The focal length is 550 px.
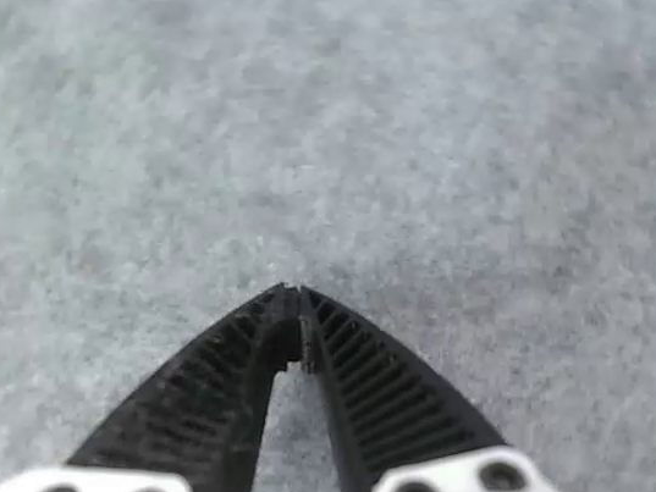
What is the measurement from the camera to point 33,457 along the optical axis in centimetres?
13.1

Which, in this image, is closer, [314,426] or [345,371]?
[345,371]

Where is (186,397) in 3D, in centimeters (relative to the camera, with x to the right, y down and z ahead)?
(-2.3, 2.5, 9.3)

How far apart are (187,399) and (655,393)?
0.399 feet

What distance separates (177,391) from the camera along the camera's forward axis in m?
0.093

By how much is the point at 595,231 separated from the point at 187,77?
0.111m

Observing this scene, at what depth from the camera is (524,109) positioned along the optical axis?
143 millimetres

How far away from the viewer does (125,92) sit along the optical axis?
13.4 centimetres

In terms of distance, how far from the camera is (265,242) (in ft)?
0.448

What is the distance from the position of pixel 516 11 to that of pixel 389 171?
0.178 ft

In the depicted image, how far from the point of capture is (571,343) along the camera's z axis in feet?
0.472

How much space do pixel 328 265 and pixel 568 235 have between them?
0.063 metres

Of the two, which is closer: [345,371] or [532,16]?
[345,371]

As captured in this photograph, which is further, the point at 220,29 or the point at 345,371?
the point at 220,29

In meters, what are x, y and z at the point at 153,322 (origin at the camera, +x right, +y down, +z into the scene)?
(-0.042, 0.018, 0.134)

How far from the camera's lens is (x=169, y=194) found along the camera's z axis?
134mm

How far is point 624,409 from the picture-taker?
5.71 inches

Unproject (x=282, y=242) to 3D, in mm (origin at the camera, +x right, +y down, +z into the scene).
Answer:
(-11, -1, 137)

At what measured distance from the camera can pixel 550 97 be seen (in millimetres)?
144

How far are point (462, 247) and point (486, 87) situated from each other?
0.042 m
